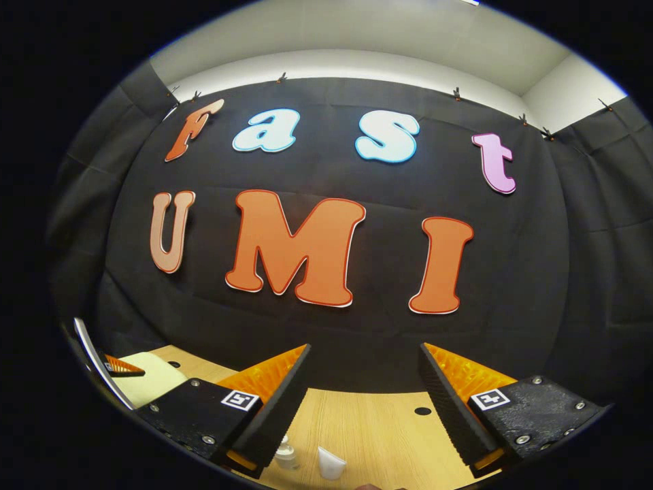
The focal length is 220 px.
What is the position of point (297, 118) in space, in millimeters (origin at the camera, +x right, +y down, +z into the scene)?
(-117, -478, 618)

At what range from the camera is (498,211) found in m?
0.541

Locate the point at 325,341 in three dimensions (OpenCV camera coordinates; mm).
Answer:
(-11, 299, 545)

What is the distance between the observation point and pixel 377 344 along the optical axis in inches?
20.99

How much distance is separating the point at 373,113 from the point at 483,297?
2.499 feet

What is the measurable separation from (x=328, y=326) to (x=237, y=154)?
65.3 cm

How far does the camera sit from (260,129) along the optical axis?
0.626 m

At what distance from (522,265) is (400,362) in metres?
0.552

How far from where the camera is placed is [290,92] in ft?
2.106

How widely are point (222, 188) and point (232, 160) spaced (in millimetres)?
114

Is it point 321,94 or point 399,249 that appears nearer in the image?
point 399,249

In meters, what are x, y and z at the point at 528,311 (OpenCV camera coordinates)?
(0.707, 0.272, 0.493)

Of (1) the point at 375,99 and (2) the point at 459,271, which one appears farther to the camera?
(1) the point at 375,99

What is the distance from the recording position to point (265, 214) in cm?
57.5

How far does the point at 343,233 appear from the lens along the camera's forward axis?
21.79 inches

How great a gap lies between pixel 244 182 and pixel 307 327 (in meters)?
0.499

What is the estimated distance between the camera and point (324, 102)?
0.620 m

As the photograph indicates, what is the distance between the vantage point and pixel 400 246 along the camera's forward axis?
21.54 inches

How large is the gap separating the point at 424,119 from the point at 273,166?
539 millimetres

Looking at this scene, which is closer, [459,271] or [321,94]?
[459,271]

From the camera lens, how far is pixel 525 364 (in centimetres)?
46.2
